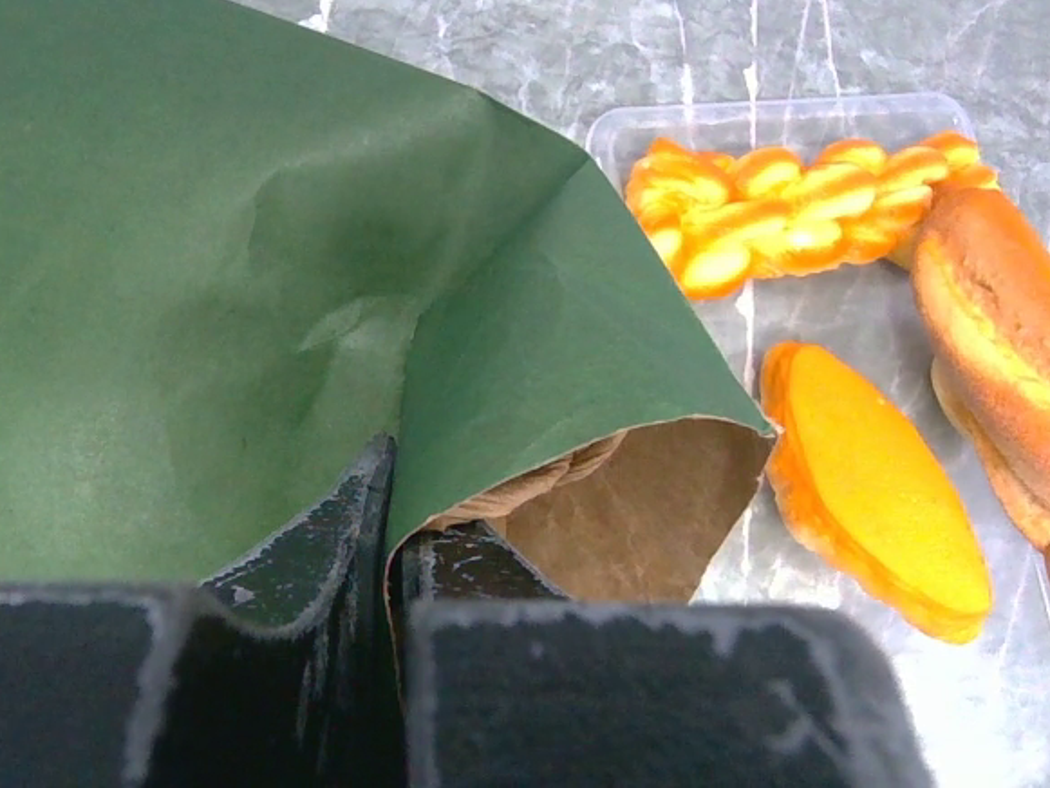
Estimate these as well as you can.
[request] How wide does the oval roll located at column 875, row 490 measure?
[reply] The oval roll located at column 875, row 490: about 2.7in.
[request] Tell me how far it is between the loaf located at column 794, row 210 and the long roll located at column 1038, row 373.
[reply] 4.9in or so.
